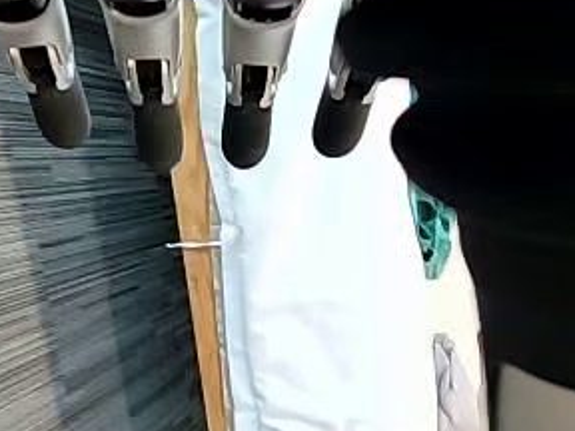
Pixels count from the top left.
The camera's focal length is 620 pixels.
1. The surface at column 298, row 404 and the surface at column 552, row 324: which one is nearer to the camera?
surface at column 552, row 324
2. distance camera the surface at column 84, row 360
Answer in cm.
103.7
3. Which is nearer to us in this shot, the surface at column 212, row 278 or the surface at column 84, row 72?
surface at column 212, row 278
4. Along the viewing direction, how far away is the surface at column 212, row 238? Answer in cm.
88.6
5. What's the distance to the surface at column 152, row 14 from the camera position? Answer in cm.
12.8
6. how far away is the surface at column 84, row 72 from the surface at column 298, row 404
Answer in cm.
69.5
7. Not the pixel distance, the real one: how far is the surface at column 552, row 324 from the surface at column 212, row 238? Answer in cm.
83.0
